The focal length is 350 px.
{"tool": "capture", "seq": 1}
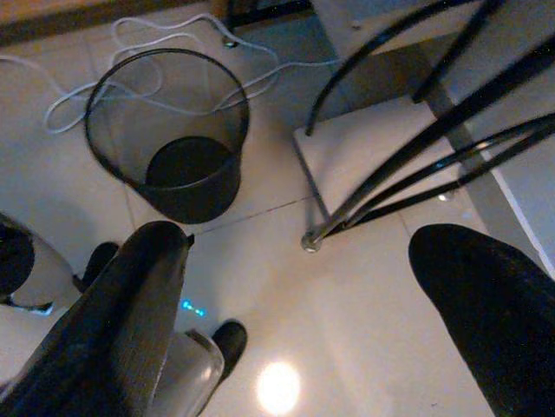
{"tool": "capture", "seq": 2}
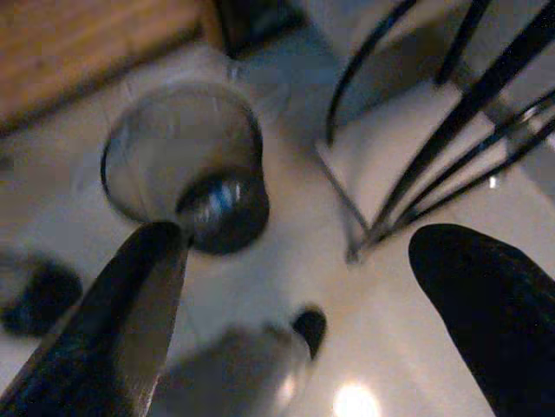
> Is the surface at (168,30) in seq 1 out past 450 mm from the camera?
yes
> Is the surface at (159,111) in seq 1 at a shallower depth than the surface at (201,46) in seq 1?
yes
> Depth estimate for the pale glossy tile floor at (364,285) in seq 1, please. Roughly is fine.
688 mm
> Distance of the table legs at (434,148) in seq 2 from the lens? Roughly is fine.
333 mm
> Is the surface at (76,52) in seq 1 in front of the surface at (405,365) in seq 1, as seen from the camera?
no
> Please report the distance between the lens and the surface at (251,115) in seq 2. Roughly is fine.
555 mm
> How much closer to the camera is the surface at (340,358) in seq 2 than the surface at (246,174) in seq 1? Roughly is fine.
152 mm
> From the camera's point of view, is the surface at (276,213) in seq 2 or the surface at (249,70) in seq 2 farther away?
the surface at (249,70) in seq 2
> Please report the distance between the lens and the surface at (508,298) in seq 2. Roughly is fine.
65 mm
